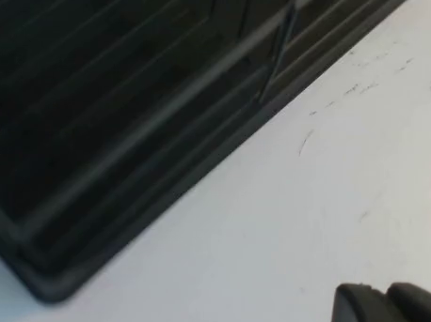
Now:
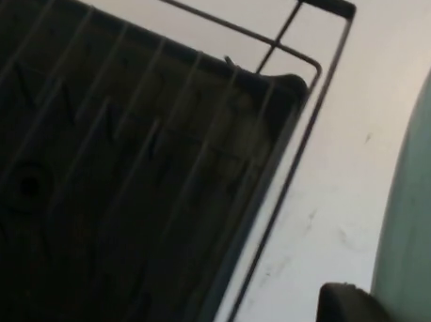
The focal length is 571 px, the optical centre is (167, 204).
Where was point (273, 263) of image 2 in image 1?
[348, 63]
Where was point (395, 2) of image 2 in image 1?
out of view
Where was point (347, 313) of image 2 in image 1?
on the gripper
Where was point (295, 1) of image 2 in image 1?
out of view
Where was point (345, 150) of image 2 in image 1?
out of view
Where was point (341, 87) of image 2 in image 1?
out of view
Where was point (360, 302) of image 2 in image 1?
on the gripper
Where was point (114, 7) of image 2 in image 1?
out of view
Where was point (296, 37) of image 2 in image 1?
out of view
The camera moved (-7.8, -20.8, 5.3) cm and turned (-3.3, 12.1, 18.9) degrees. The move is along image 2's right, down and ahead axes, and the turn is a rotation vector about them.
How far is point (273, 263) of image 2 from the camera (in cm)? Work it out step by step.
Match in image 1: (348, 63)
Lens distortion: small
Without the rotation = (348, 63) rotated by (3.3, -12.1, -18.9) degrees = (167, 2)
Disparity in y = 2 - 263 = -261 px
Pixels from centre = 2 - 204 = -202 px
Depth = (focal length * move down - pixels from centre * move ahead) / disparity = (571 * (-20.8) - (-202) * 5.3) / (-261) = (-11876.8 - (-1070.6)) / (-261) = -10806.2 / (-261) = 41.4 cm
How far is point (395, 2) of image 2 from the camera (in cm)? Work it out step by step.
Match in image 1: out of view, so can't triangulate
Depth by eye ~ 48.9 cm
